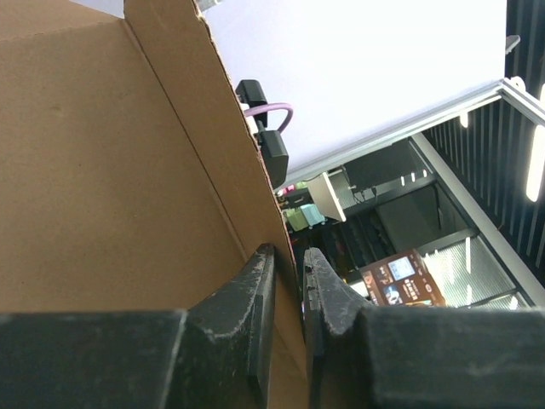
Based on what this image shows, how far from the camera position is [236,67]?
80.1 cm

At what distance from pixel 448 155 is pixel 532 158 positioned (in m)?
1.733

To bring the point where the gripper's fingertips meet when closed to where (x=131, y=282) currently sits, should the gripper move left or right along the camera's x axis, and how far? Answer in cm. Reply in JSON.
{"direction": "left", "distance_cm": 7.0}

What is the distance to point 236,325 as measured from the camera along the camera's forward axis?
0.068 meters

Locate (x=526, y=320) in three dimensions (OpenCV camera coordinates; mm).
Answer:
(23, 10, 32)

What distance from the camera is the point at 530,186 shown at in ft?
10.230

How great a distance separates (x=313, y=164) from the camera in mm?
1017

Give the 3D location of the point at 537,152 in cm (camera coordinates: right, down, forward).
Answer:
(214.8, -41.8, 283.7)

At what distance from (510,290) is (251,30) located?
4.195m

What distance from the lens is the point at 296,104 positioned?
0.883 meters

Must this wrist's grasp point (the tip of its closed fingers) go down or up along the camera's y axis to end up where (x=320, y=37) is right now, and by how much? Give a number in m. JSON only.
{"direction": "up", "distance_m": 0.376}

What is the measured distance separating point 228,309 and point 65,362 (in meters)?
0.050

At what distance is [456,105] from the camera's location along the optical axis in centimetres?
92.7

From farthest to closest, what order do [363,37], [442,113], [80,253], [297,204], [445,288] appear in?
[445,288] → [297,204] → [442,113] → [363,37] → [80,253]

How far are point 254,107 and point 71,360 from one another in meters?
0.383

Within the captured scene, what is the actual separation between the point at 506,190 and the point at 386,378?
14.318 ft

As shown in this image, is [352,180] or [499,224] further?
[499,224]

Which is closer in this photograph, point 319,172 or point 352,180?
point 319,172

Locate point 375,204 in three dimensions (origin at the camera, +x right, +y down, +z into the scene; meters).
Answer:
(1.523, 0.007, 5.329)

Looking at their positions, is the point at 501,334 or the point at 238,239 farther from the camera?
the point at 238,239

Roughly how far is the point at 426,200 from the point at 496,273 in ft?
4.624

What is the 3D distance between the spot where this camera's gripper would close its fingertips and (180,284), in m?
0.059

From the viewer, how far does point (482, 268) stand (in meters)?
4.037

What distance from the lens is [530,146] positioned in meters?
3.025

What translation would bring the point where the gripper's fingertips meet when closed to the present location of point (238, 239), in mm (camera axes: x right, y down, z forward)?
(-23, -2, 36)

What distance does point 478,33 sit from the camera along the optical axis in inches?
32.41

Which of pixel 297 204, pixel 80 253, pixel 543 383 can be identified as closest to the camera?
pixel 543 383
